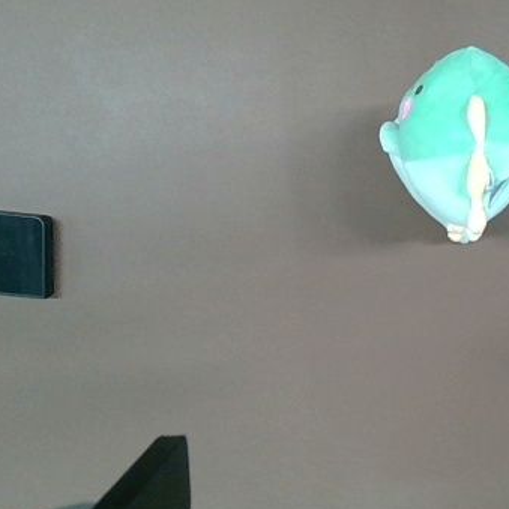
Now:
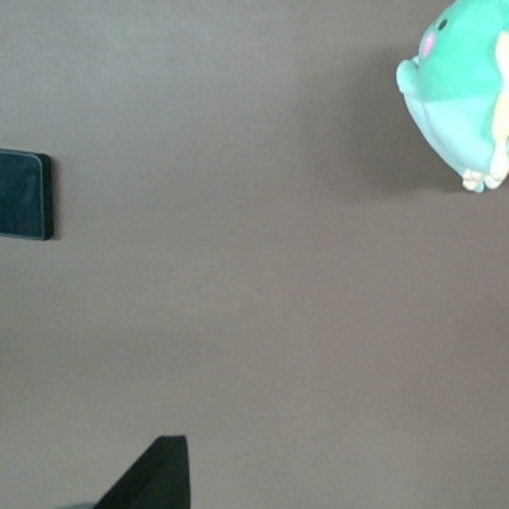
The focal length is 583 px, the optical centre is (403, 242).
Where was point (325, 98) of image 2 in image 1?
[314, 157]
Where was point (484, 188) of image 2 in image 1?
[468, 239]
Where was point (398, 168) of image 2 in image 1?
[386, 222]
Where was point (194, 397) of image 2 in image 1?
[190, 451]
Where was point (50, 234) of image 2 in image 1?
[50, 292]
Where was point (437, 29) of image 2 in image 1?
[414, 93]
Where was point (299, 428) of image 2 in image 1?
[294, 481]
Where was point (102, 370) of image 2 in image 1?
[99, 425]
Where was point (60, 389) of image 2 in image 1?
[57, 446]
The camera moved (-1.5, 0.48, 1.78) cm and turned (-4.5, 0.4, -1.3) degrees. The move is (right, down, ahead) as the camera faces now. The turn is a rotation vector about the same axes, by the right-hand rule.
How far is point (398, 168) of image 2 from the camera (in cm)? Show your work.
Match in image 1: (386, 222)
Lens distortion: small
Corrected for the turn = (386, 222) rotated by (4.5, -0.4, 1.3) degrees = (383, 176)
Shift in x = 383 - 398 = -15 px
Pixels from centre = 383 - 403 = -20 px
Depth = (focal length * move right - pixels from centre * move ahead) / shift = (583 * (-1.5) - (-20) * 1.78) / (-15) = (-874.5 - (-35.6)) / (-15) = -838.9 / (-15) = 55.9 cm
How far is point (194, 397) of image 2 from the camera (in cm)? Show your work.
Match in image 1: (190, 451)
Lens distortion: small
Corrected for the turn = (190, 451) rotated by (4.5, -0.4, 1.3) degrees = (187, 396)
Shift in x = 187 - 194 = -7 px, too small to triangulate
Depth ~ 61.8 cm
